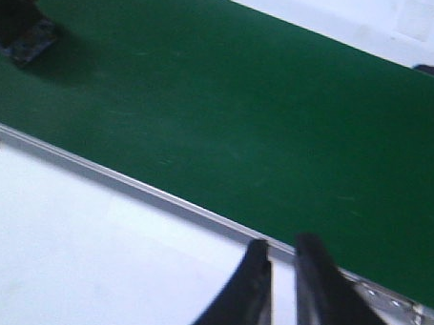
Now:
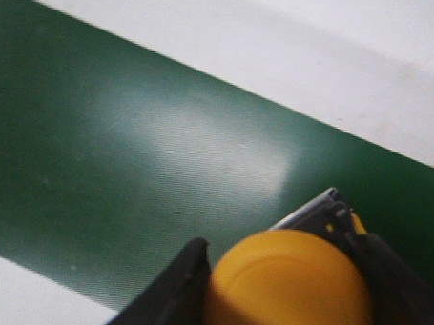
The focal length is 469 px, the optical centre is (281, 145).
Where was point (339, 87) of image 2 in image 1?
hidden
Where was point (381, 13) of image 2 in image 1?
out of view
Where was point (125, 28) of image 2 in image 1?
out of view
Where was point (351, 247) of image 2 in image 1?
on the gripper
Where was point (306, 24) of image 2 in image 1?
out of view
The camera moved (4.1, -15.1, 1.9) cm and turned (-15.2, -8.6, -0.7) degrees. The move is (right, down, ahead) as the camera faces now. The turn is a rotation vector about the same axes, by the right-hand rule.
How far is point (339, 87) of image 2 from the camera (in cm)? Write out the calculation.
In image 1: hidden, so can't triangulate
Estimated depth ≈ 34.7 cm
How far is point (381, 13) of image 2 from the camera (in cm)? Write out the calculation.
In image 1: out of view, so can't triangulate
Estimated depth ≈ 35.1 cm
